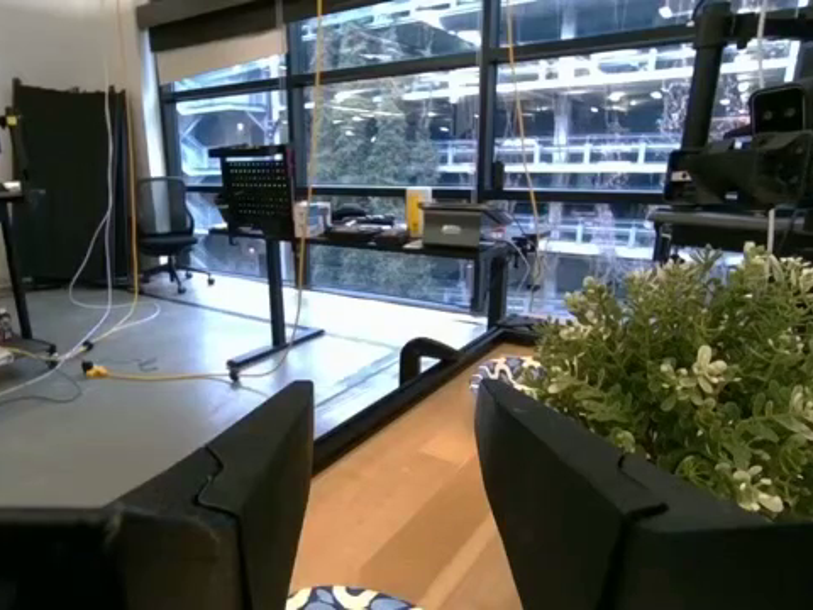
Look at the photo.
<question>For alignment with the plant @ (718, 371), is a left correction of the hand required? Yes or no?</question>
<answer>no</answer>
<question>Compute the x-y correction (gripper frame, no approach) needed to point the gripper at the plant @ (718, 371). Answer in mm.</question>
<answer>The alignment correction needed for the plant @ (718, 371) in the gripper's own frame is 146 mm right and 47 mm down.</answer>
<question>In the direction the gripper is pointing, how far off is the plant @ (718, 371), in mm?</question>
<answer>Along the tool axis, the plant @ (718, 371) sits beyond the tool tip by 111 mm.</answer>
